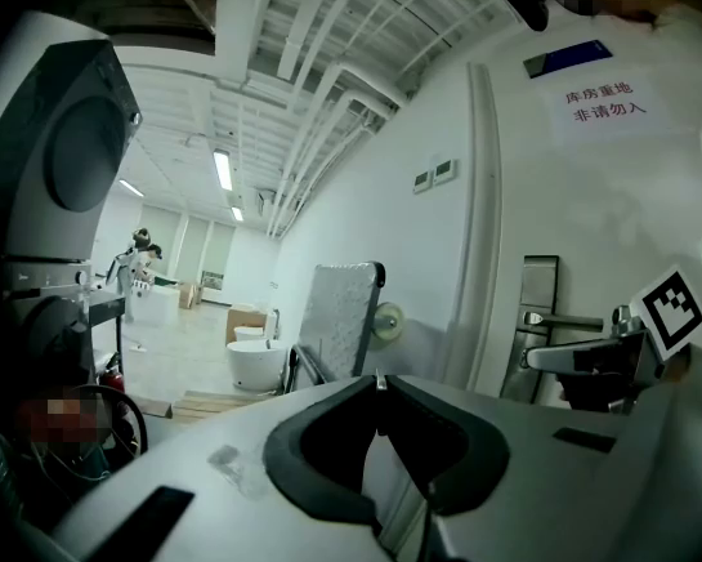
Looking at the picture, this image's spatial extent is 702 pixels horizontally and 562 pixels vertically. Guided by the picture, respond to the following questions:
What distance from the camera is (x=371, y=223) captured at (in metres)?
0.990

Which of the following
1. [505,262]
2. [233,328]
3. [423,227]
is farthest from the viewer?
[233,328]

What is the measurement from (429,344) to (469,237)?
12.61 inches

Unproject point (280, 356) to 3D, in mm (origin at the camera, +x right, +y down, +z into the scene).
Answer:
(-786, 821, 2029)

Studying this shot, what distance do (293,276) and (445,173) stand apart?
2403 millimetres

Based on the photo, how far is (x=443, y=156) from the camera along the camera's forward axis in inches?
23.56

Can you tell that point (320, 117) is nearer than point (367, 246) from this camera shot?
No

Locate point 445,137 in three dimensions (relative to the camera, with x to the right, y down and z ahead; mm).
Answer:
(353, -567, 604)

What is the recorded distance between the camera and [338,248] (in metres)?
1.341

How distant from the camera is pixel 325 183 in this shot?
2246mm

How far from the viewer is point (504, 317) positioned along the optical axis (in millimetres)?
327

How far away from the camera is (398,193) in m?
0.819

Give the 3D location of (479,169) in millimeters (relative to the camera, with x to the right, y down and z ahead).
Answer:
(359, -323, 439)

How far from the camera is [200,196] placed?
144.32 inches

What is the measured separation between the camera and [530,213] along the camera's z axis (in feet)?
1.003

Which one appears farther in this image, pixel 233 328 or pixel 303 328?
pixel 233 328

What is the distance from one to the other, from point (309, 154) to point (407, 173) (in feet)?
4.413

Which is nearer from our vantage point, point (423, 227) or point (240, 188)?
point (423, 227)

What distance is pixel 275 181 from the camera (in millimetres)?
2949

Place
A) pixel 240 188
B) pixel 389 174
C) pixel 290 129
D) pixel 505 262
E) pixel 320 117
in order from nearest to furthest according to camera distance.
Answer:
pixel 505 262 → pixel 389 174 → pixel 320 117 → pixel 290 129 → pixel 240 188

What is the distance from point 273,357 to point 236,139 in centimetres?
262.8

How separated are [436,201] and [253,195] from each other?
3.911 meters

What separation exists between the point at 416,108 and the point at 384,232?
2.500 ft
